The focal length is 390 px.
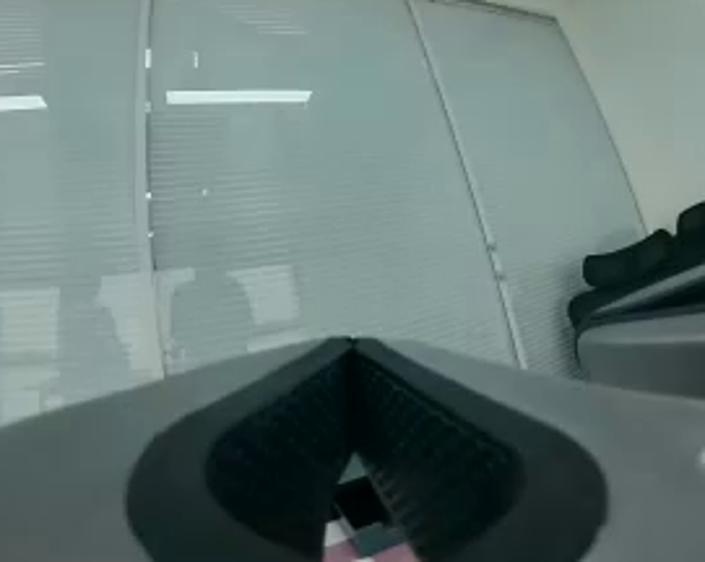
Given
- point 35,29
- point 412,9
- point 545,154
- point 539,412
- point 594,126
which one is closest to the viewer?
point 539,412

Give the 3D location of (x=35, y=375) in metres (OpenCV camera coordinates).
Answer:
(-0.723, 0.273, 0.812)

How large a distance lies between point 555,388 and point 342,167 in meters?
1.124

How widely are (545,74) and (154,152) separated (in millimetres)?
1741

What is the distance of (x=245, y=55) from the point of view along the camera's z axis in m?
1.072

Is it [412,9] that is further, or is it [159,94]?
[412,9]

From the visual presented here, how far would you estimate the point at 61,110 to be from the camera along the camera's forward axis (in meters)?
0.854

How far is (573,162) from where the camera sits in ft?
5.081

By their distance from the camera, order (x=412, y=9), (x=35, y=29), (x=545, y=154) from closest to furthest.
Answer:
(x=35, y=29) < (x=412, y=9) < (x=545, y=154)

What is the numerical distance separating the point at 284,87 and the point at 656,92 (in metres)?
1.860

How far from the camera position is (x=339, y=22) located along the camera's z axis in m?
1.213

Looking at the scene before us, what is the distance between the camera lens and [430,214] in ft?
4.078

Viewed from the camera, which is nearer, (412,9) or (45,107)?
(45,107)

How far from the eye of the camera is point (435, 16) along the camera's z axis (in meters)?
1.390

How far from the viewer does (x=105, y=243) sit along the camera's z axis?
2.933 feet

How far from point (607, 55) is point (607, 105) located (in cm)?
31.8

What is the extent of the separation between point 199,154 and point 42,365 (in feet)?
2.183

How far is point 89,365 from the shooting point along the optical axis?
34.00 inches

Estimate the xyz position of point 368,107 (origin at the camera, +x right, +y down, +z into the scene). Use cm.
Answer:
(5.5, -56.5, 120.8)

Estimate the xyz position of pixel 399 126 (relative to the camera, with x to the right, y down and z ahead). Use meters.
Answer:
(0.163, -0.512, 1.243)

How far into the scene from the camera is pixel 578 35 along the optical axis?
1.768 metres

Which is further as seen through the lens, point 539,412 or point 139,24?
point 139,24

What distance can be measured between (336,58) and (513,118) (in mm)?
787
